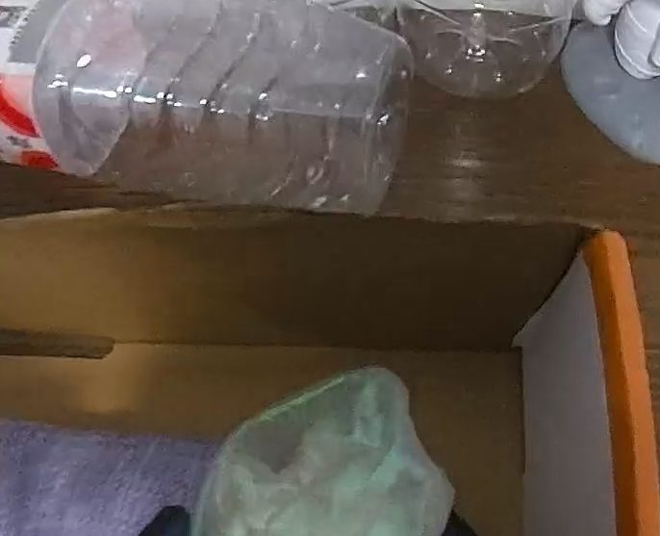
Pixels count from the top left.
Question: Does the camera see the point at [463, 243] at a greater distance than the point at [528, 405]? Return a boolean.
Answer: False

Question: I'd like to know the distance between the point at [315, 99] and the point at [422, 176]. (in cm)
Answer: 6.8 centimeters

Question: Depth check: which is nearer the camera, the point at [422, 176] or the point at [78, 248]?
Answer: The point at [78, 248]

